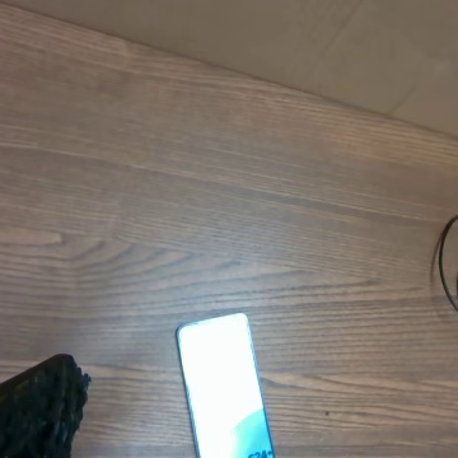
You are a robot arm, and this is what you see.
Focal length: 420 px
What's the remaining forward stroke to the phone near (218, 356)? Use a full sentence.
The approach-axis offset between the TCP and the phone near (218, 356) is 256 mm.
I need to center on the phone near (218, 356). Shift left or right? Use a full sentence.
The phone near (218, 356) lies to the gripper's left.
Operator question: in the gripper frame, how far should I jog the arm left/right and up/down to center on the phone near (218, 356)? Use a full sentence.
The in-plane displacement from the gripper axis to the phone near (218, 356) amounts to 66 mm to the left and 235 mm down.
